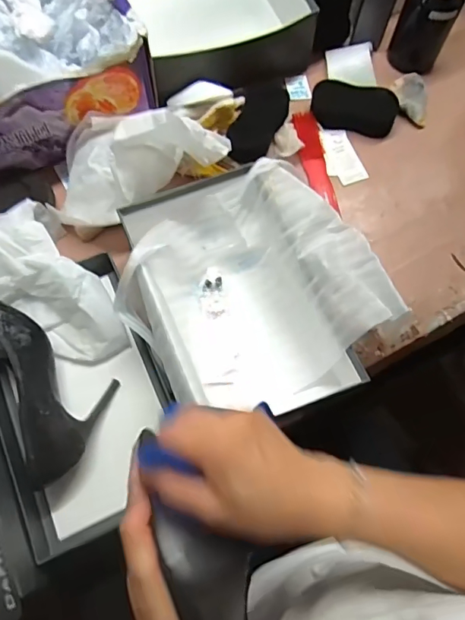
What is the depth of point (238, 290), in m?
0.494
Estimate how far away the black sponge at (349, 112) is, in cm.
69.2
